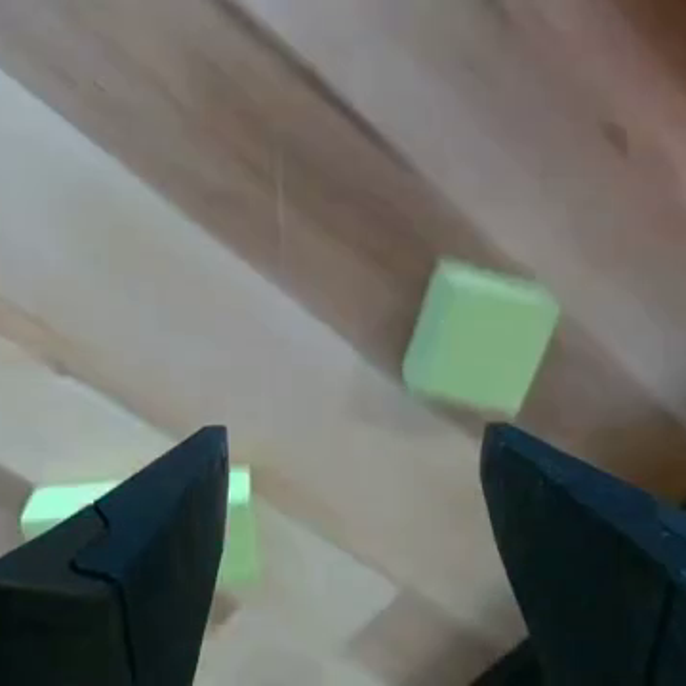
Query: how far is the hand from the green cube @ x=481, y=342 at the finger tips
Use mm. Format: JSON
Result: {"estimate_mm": 70}
